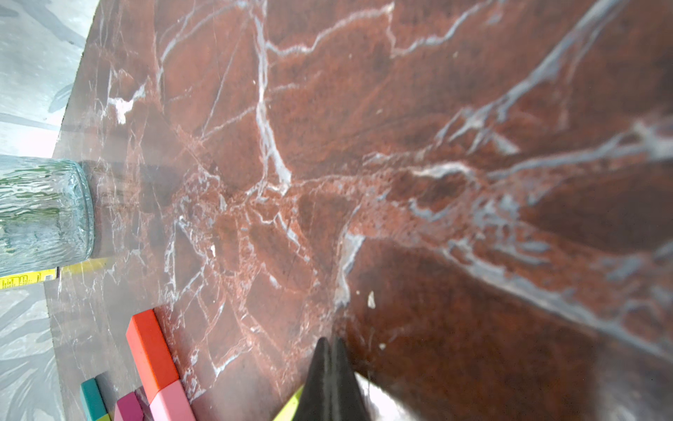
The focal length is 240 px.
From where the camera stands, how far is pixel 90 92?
25.1cm

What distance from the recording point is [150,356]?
181 millimetres

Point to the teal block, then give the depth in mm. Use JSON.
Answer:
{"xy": [91, 399], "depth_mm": 324}

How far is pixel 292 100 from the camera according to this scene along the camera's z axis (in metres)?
0.10

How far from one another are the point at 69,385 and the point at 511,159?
0.79 meters

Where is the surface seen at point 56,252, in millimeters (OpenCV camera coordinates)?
(-305, 42, 265)

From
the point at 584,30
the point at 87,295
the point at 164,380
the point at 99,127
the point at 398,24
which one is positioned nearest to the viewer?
the point at 584,30

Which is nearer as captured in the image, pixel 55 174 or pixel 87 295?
pixel 55 174

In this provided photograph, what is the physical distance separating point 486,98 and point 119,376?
41.1 centimetres

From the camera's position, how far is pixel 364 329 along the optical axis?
0.09 meters

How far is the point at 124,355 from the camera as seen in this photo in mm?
258

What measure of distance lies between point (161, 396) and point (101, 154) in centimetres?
22.8

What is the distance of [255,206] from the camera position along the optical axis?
12.0cm

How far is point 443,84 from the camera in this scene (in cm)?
7.0

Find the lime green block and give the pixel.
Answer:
(290, 406)

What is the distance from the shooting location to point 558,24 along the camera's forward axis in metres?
0.06

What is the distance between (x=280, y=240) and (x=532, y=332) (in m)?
0.09

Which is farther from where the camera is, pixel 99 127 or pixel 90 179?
pixel 90 179

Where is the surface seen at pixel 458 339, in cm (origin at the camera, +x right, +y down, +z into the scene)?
(4.0, 3.7, 7.3)
